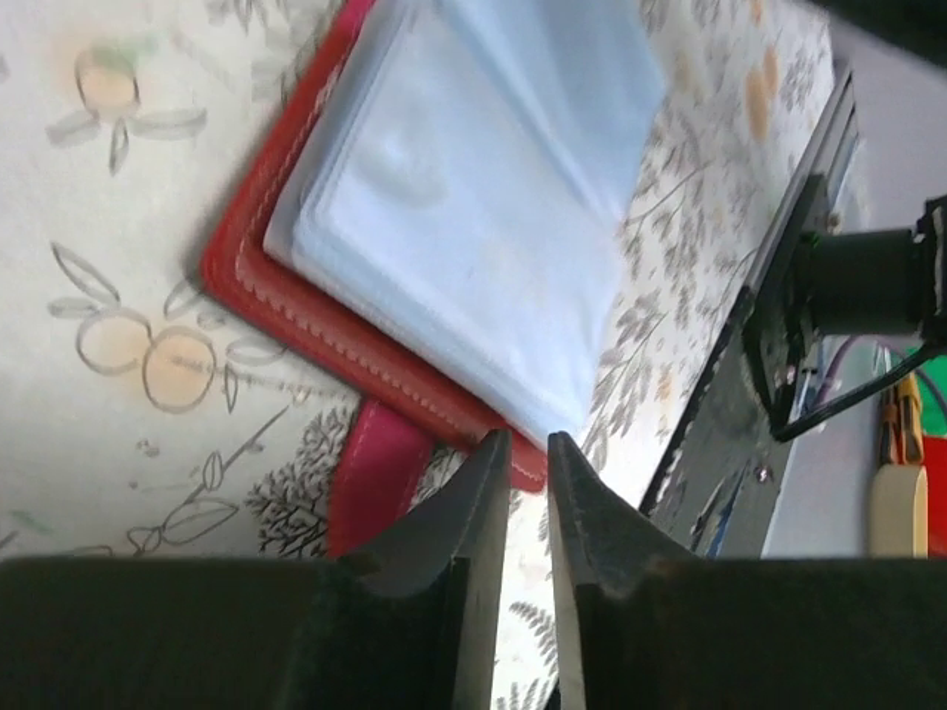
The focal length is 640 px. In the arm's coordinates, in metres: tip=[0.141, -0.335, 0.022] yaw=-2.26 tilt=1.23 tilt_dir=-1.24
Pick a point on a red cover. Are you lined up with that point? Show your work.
Red cover: pixel (262, 292)
Where the gripper would land if it went straight down: (482, 439)
Error right in the image ~ -0.065 m
Error up in the image ~ 0.027 m
Image right, in the arm's axes = (cos(yaw), sin(yaw)) = (cos(-2.26), sin(-2.26)) = (-0.636, -0.772)
Image up, in the arm's axes = (-sin(yaw), cos(yaw)) = (0.772, -0.636)
Move = error right * image right + error up * image up = -0.065 * (-0.636, -0.772) + 0.027 * (0.772, -0.636) = (0.062, 0.033) m
Goal = tip + move = (0.141, -0.335) + (0.062, 0.033) = (0.203, -0.302) m
Length of the move = sqrt(0.062**2 + 0.033**2) = 0.070 m
Lined up (within 0.02 m)? 0.070 >= 0.02, so no
